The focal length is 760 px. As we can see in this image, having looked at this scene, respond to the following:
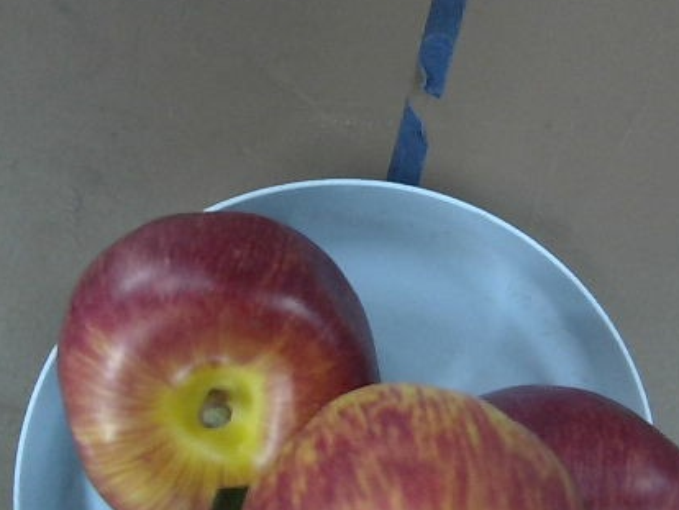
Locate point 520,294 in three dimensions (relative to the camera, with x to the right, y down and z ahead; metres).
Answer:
(0.053, 0.012, 0.224)

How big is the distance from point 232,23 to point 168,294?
0.099m

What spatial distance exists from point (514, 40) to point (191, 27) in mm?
96

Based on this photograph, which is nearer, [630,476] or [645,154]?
[630,476]

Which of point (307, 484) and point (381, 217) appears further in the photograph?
point (381, 217)

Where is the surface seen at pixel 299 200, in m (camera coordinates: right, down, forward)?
(-0.011, -0.015, 0.211)

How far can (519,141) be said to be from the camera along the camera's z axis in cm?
23.1

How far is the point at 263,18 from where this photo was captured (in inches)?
8.79

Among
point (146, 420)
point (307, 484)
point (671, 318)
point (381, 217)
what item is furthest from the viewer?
point (671, 318)

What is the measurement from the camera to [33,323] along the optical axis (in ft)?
0.746

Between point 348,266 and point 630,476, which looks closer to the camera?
point 630,476

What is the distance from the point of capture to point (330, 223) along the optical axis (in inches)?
8.55

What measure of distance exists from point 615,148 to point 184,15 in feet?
0.444

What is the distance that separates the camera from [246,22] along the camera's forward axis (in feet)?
0.732

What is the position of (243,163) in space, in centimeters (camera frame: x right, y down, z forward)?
(-2.9, -2.7, 22.6)

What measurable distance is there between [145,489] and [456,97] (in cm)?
14.1

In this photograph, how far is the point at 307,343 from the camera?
0.162m

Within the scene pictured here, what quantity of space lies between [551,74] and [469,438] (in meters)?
0.140

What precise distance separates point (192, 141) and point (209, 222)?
5.9cm

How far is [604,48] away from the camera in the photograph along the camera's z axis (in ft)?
0.754

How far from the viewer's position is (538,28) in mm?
228

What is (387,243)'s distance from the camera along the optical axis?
0.728 feet

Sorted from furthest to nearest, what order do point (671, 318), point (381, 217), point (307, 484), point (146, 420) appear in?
1. point (671, 318)
2. point (381, 217)
3. point (146, 420)
4. point (307, 484)
